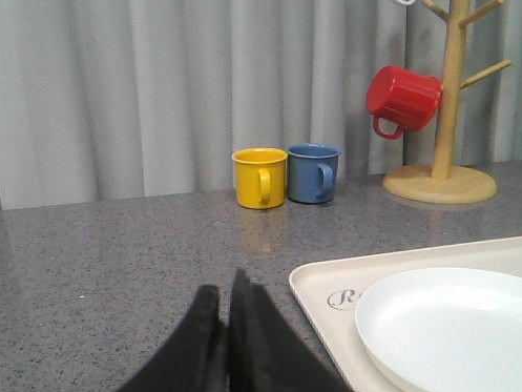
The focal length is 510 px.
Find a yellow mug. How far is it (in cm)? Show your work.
Position in the image: (259, 166)
Opposite edges: (236, 178), (285, 178)
Size in pixels = 285 - 236 = 49 px
True size ≈ 6.5 cm
Distance = focal length * true size / size in pixels = 510 * 6.5 / 49 = 67.7 cm
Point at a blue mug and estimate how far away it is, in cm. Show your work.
Position in the image: (311, 163)
Opposite edges: (288, 169), (335, 177)
Size in pixels = sqrt((335 - 288)^2 + (177 - 169)^2) = 48 px
True size ≈ 6.7 cm
Distance = focal length * true size / size in pixels = 510 * 6.7 / 48 = 71.2 cm
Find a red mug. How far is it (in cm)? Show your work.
Position in the image: (402, 96)
Opposite edges: (366, 95), (433, 113)
Size in pixels = sqrt((433 - 366)^2 + (113 - 95)^2) = 69 px
True size ≈ 9.2 cm
Distance = focal length * true size / size in pixels = 510 * 9.2 / 69 = 68.0 cm
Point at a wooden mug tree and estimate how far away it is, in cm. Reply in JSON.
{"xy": [441, 182], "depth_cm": 73.2}
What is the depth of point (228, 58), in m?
0.731
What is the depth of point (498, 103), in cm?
82.4
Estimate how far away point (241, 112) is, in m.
0.748
